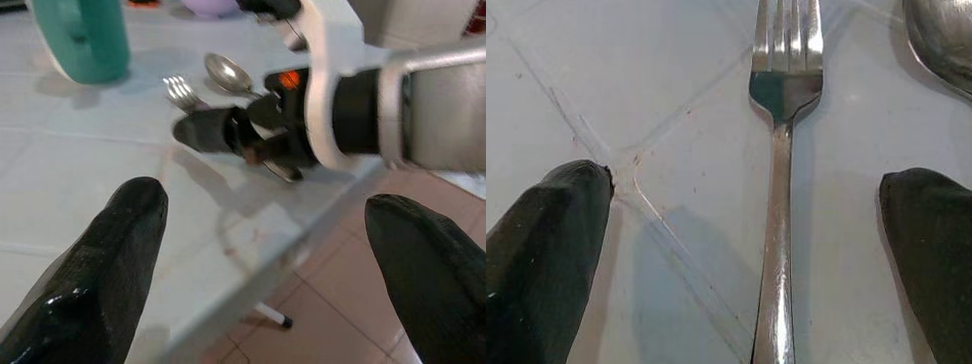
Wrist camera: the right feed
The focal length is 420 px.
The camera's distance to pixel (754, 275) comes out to 10.0 cm.
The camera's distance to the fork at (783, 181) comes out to 10.9 cm.
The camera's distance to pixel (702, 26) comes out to 14.4 cm.
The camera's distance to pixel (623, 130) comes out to 12.5 cm.
